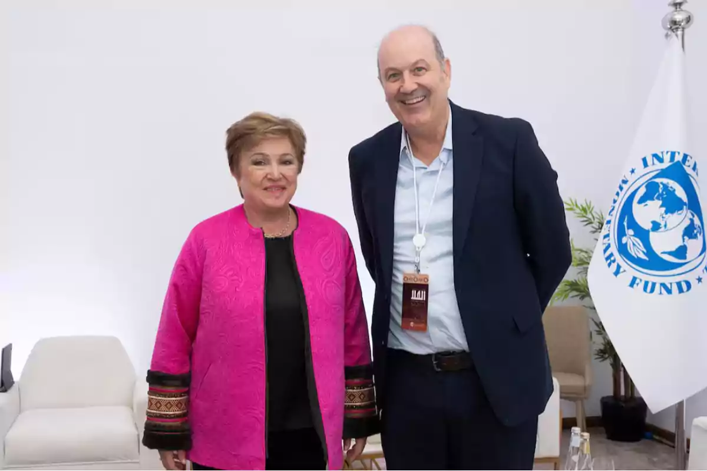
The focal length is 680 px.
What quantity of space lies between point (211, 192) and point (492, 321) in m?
3.14

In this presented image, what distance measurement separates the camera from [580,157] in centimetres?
520

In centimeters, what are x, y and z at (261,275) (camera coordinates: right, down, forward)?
(-25, 11, 182)

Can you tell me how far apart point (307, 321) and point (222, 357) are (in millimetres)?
240

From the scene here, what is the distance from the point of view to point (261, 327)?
5.80ft

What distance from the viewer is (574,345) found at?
4.77 m

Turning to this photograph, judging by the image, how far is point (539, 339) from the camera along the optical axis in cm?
177

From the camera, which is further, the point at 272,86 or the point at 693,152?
the point at 272,86

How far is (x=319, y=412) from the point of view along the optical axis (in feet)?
5.89

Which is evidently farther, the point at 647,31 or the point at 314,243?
the point at 647,31

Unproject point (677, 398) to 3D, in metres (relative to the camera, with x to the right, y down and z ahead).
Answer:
(1.72, 0.87, 3.64)

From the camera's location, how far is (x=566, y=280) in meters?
4.95

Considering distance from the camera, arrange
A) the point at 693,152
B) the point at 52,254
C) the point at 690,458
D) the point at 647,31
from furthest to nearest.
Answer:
the point at 647,31 > the point at 52,254 > the point at 693,152 > the point at 690,458

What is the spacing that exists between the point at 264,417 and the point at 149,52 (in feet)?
10.9

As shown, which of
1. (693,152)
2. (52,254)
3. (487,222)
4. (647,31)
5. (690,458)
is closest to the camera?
(487,222)

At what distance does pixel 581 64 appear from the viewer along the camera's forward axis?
5.21 metres

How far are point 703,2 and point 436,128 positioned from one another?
12.3ft

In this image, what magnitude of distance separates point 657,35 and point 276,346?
4.44m

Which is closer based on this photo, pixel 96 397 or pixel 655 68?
pixel 96 397

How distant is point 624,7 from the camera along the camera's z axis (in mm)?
5230

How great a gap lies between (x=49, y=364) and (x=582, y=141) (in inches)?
157

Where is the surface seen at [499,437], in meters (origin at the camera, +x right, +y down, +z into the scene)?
(0.36, 0.50, 1.69)

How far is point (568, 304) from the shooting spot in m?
5.12
